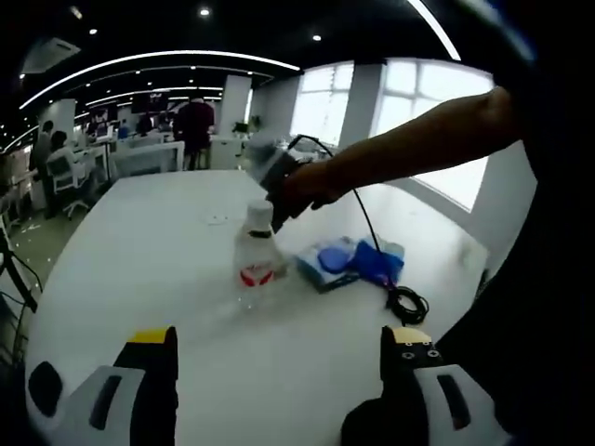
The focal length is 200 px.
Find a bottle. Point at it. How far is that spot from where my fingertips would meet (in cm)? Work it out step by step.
Where the fingertips would meet: pixel (287, 310), depth: about 12.4 cm
Bottle: pixel (257, 259), depth: about 25.3 cm
Forward = object depth - fingertip depth = 25.3 - 12.4 = 12.9 cm
Right of the fingertips: about -4.3 cm
Down from the fingertips: about -1.8 cm
Distance = sqrt(forward^2 + right^2 + down^2) = sqrt(12.9^2 + (-4.3)^2 + (-1.8)^2) = 13.7 cm
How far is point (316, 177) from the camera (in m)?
0.263
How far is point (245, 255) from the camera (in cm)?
25.0
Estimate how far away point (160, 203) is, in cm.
55.0
